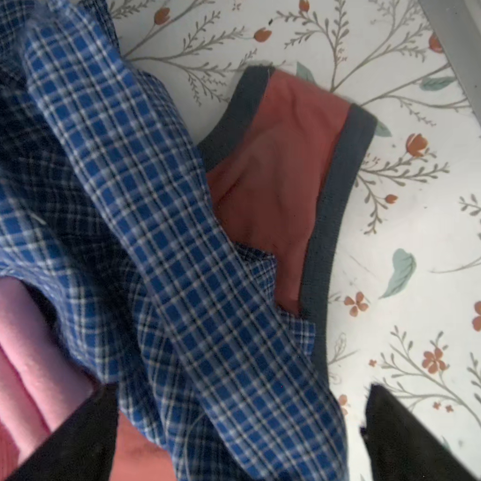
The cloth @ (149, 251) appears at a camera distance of 9 cm.
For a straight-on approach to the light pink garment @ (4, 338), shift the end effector 8 cm to the left and 0 cm up.
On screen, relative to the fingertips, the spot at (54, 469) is lower.
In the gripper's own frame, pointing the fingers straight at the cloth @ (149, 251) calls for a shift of 3 cm to the left and 4 cm up.
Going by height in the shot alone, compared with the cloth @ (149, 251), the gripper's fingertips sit lower.
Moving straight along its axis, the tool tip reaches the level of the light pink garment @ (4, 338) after 2 cm.
